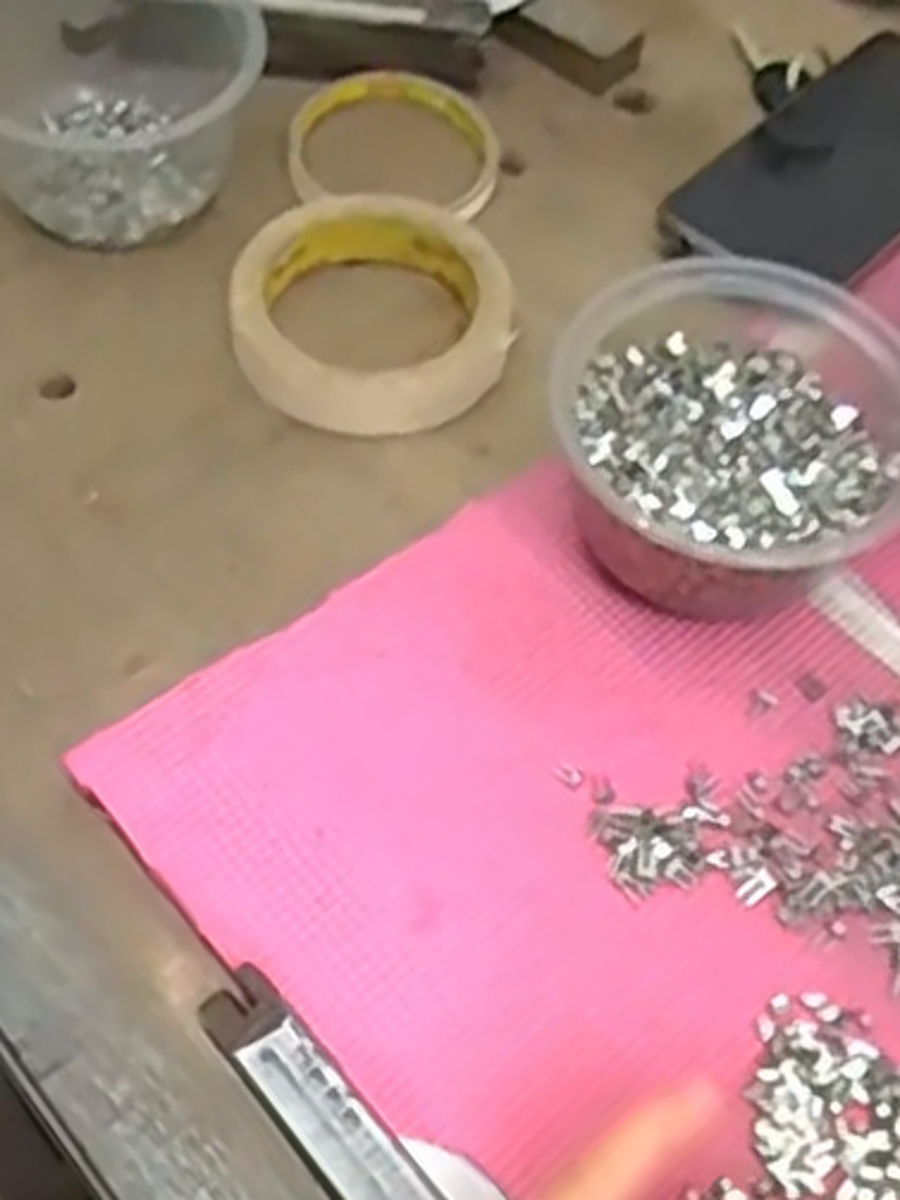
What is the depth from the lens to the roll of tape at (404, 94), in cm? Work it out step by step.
Edges: (287, 129), (501, 155)
Real span across the view ≈ 8.7 cm
Apparent span = √((501 − 287)² + (155 − 129)²) = 216 px
Focal length ≈ 1460 px
Distance from the camera = focal length × real span / apparent span = 1460 × 8.7 / 216 = 58.8 cm
